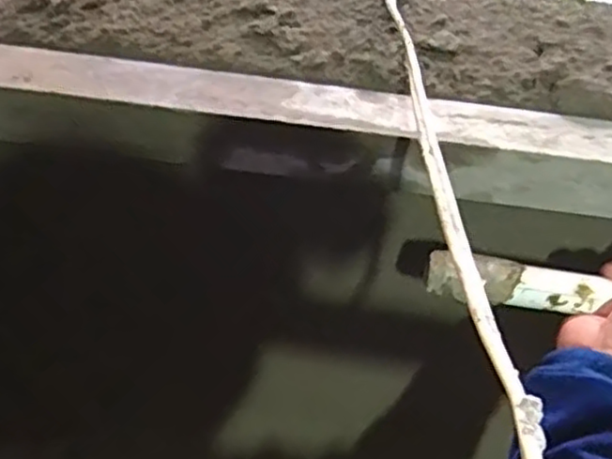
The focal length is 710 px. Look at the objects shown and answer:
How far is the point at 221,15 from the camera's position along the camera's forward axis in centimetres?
48.6

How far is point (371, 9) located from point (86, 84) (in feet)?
0.667

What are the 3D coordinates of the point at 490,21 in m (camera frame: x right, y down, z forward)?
(0.131, -0.147, 0.507)

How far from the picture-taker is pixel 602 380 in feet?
1.186

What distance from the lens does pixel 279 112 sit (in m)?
0.433

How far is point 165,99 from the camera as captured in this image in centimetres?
43.7

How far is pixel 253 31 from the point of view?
1.553 ft

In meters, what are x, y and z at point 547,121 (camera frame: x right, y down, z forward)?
(0.152, -0.067, 0.445)

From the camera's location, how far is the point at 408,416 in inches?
27.19

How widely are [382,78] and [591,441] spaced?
0.247 metres

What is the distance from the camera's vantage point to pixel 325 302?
0.615 meters

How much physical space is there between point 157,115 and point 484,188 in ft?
0.680

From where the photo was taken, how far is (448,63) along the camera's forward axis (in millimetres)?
467

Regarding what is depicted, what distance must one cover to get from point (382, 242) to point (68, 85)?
25.1 cm

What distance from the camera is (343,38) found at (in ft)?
1.562

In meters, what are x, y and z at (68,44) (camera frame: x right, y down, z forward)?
(-0.153, -0.119, 0.466)
